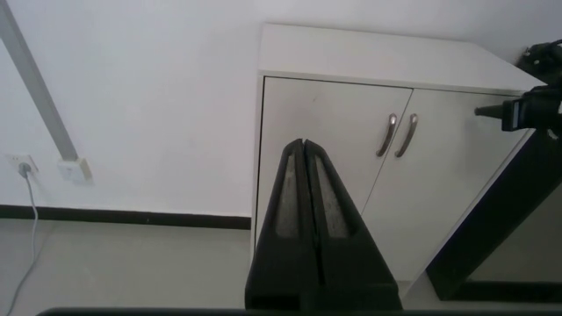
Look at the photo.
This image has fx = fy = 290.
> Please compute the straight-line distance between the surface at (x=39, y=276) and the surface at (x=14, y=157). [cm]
It comes to 25.8 cm.
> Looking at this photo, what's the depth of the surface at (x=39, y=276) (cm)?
Approximately 62.0 cm.
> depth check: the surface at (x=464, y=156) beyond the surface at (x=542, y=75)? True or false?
false
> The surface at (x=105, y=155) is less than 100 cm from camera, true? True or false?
true
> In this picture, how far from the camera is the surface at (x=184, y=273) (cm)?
It's 64.8 cm away.
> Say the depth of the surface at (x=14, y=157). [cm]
Somewhere near 59.4 cm.
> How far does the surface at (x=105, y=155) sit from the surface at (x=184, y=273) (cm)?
Straight line: 30.5 cm.
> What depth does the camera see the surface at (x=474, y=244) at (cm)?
The camera is 54.3 cm from the surface at (x=474, y=244).
